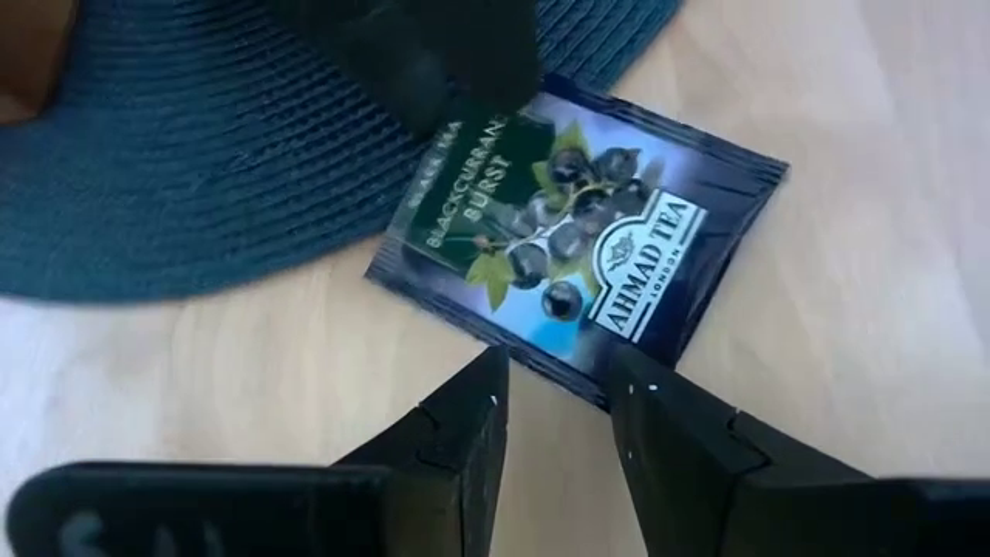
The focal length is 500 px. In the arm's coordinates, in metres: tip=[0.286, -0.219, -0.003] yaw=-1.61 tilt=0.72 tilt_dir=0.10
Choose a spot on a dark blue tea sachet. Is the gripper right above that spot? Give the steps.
Dark blue tea sachet: pixel (573, 232)
Where the gripper would land: (546, 373)
Gap right in the picture ≈ 0.008 m
Gap up in the picture ≈ 0.032 m
Picture right, in the arm's axes = (cos(yaw), sin(yaw)) = (cos(-1.61), sin(-1.61)) = (-0.039, -0.999)
Picture up, in the arm's axes = (-sin(yaw), cos(yaw)) = (0.999, -0.039)
Move = gap right × picture right + gap up × picture up = 0.008 × (-0.039, -0.999) + 0.032 × (0.999, -0.039) = (0.032, -0.009) m
Target = tip + move = (0.286, -0.219) + (0.032, -0.009) = (0.318, -0.228) m
Distance to move = √(0.032² + (-0.009)²) = 0.033 m
Lined up (within 0.02 m)? 0.033 ≥ 0.02, so no
